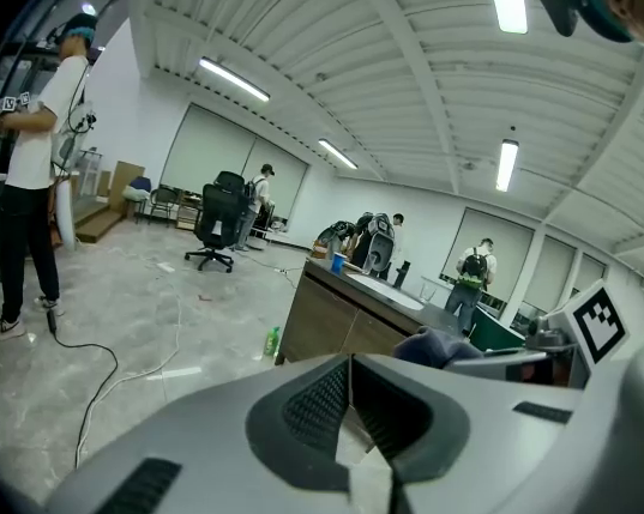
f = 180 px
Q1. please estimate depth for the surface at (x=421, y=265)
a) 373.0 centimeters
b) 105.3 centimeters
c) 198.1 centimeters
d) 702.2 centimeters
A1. a) 373.0 centimeters

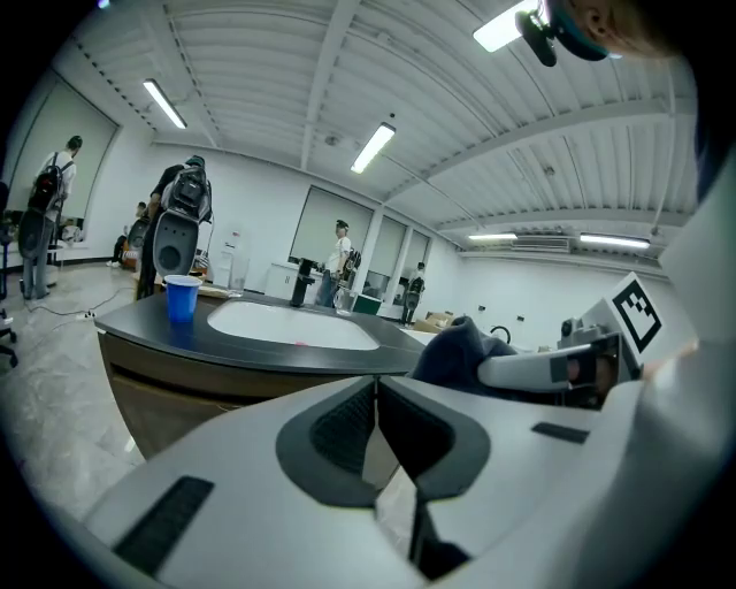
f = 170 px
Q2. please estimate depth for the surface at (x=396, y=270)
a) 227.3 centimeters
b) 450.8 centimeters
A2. b) 450.8 centimeters

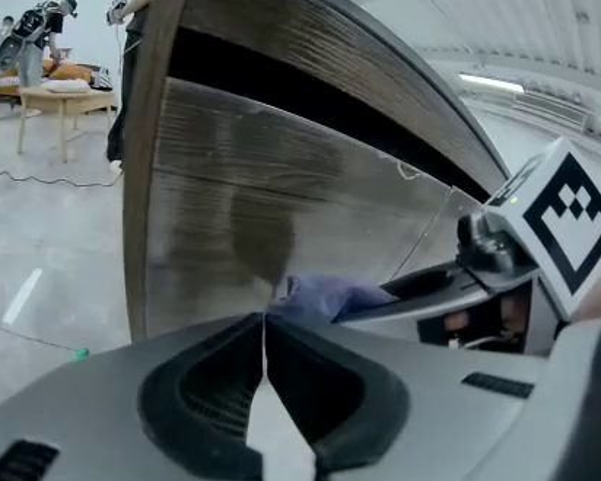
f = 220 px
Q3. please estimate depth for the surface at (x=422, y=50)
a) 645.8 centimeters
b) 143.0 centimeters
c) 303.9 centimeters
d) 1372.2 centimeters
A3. c) 303.9 centimeters

